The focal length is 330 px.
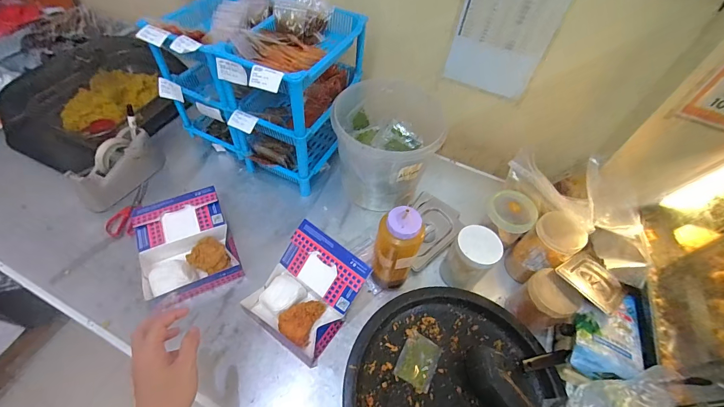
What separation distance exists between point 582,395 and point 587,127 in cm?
63.8

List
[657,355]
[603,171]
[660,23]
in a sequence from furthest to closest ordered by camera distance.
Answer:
[603,171] → [660,23] → [657,355]

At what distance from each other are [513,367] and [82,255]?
916 mm

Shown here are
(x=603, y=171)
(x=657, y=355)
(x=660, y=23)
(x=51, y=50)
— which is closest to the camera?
(x=657, y=355)

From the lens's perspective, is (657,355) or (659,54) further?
(659,54)

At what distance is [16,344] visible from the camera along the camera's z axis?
124.5 centimetres

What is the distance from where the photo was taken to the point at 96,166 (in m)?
0.75

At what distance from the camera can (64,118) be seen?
0.88 meters

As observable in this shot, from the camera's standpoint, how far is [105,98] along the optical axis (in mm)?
879

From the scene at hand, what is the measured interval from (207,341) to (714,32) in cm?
108.7

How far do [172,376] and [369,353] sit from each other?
31.2 cm

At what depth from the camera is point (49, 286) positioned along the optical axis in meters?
0.66

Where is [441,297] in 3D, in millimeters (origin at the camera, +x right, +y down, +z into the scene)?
(159, 188, 659)

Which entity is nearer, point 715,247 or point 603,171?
point 715,247

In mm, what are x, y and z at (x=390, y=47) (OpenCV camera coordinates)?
(78, -430, 910)

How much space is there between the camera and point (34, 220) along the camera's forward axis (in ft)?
2.46

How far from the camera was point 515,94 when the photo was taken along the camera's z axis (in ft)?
2.82

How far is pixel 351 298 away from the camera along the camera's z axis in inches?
24.59

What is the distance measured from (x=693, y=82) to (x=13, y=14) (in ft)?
6.40

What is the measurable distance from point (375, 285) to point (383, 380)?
198 millimetres

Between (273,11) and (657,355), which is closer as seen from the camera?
(657,355)

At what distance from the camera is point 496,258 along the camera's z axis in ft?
2.11

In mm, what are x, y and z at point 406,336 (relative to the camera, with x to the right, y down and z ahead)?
(83, 250, 624)
